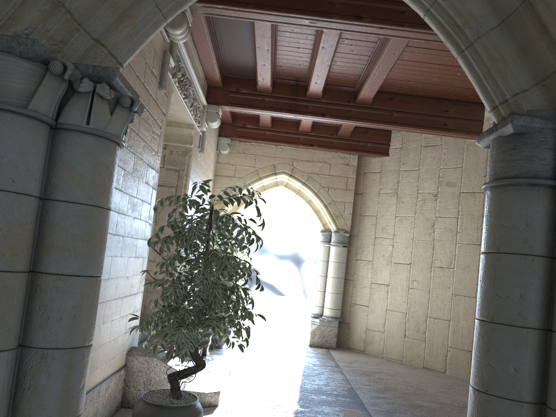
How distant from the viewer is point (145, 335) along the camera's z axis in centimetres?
458

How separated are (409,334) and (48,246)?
5.84 meters

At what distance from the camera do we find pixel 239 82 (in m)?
5.70

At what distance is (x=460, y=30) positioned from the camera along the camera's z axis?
64.9 inches

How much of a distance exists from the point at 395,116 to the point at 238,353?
3456 millimetres

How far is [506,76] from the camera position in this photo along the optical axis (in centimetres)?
160

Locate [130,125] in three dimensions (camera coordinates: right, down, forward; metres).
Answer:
(-0.92, -0.66, 3.00)

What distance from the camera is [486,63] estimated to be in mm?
1633

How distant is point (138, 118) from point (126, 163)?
346mm

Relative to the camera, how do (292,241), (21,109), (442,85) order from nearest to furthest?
(21,109)
(442,85)
(292,241)

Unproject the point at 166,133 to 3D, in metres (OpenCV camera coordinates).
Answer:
(-1.20, -1.05, 5.18)

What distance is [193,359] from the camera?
2.86m

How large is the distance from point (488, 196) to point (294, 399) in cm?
306

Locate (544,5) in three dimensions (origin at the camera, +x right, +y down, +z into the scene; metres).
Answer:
(0.81, -0.69, 1.47)

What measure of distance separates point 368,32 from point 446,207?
11.5 ft

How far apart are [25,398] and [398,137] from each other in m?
6.47

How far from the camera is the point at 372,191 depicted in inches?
288

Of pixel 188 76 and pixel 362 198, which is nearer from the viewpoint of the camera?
pixel 188 76

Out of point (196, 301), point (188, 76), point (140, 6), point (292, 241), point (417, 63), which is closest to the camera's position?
point (140, 6)

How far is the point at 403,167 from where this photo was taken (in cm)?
700

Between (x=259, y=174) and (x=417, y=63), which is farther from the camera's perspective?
(x=259, y=174)

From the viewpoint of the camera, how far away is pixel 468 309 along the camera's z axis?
6.09 meters

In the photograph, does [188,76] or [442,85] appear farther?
[442,85]
